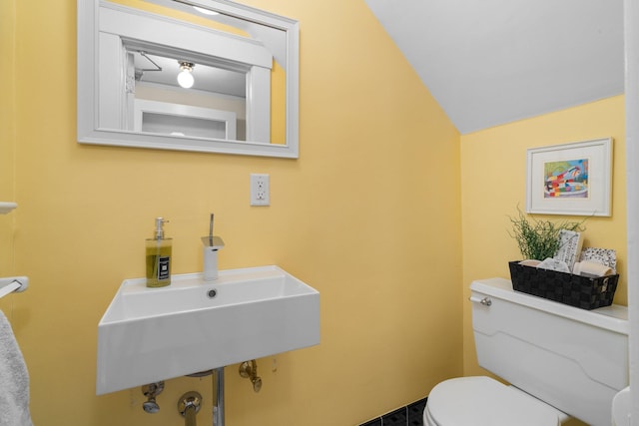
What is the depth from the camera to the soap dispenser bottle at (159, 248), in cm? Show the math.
Edge pixels: (159, 217), (159, 287)
Actual span parallel to the image plane ≈ 21.7 cm
Apparent span = 287 − 217 = 70 px
Focal length ≈ 310 px
Depth = focal length × actual span ÷ apparent span = 310 × 21.7 ÷ 70 = 96.1 cm
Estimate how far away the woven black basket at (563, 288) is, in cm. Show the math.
Edge pixels: (510, 280), (615, 293)
Actual span parallel to the image plane ≈ 34.8 cm
Apparent span = √((615 − 510)² + (293 − 280)²) = 106 px
Depth = focal length × actual span ÷ apparent span = 310 × 34.8 ÷ 106 = 101.8 cm
